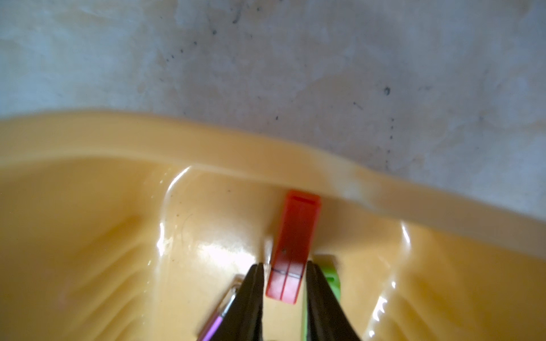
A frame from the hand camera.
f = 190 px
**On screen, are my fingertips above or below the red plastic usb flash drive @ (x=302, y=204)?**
In the photo, the fingertips are below the red plastic usb flash drive @ (x=302, y=204).

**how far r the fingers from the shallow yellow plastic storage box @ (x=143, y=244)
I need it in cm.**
About 6.9 centimeters straight-line.

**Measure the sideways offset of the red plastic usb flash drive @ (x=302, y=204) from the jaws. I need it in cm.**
Roughly 1.2 centimeters to the right for the red plastic usb flash drive @ (x=302, y=204).

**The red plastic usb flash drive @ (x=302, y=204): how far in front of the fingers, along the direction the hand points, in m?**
That'd be 0.012 meters.

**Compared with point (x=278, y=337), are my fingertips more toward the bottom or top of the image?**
The fingertips are closer to the top edge than point (x=278, y=337).

